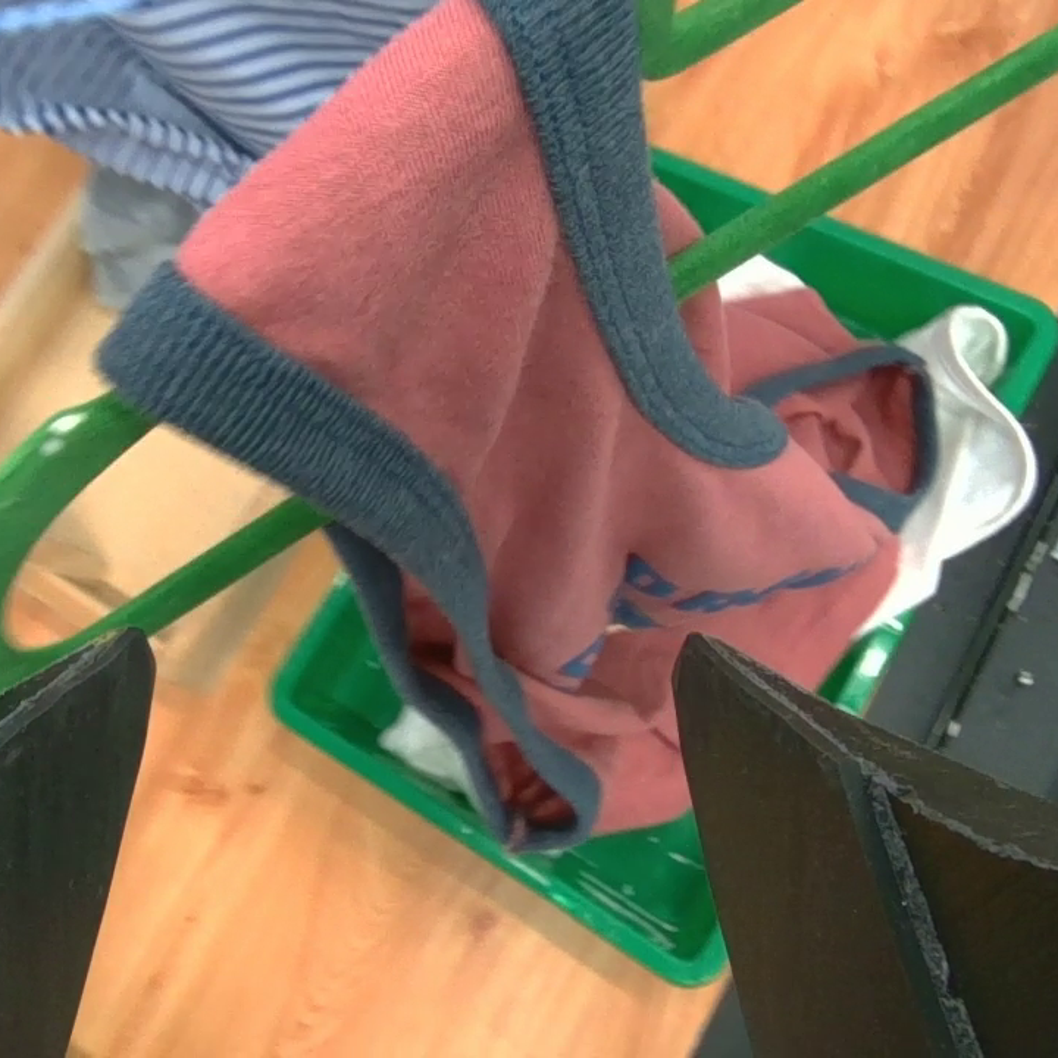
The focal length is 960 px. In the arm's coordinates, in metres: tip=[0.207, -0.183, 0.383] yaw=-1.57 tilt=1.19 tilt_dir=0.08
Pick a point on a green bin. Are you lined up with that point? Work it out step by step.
Green bin: pixel (622, 883)
Spot straight below the gripper: (554, 791)
Offset right in the image ~ 0.032 m
Offset up in the image ~ -0.046 m
Image right, in the arm's axes = (cos(yaw), sin(yaw)) = (cos(-1.57), sin(-1.57)) = (0.001, -1.000)
Image up, in the arm's axes = (-sin(yaw), cos(yaw)) = (1.000, 0.001)
Move = offset right * image right + offset up * image up = 0.032 * (0.001, -1.000) + (-0.046) * (1.000, 0.001) = (-0.046, -0.032) m
New position = tip + move = (0.207, -0.183) + (-0.046, -0.032) = (0.161, -0.215) m
Distance to move = sqrt((-0.046)**2 + (-0.032)**2) = 0.056 m
Lined up (within 0.02 m)? 0.056 >= 0.02, so no
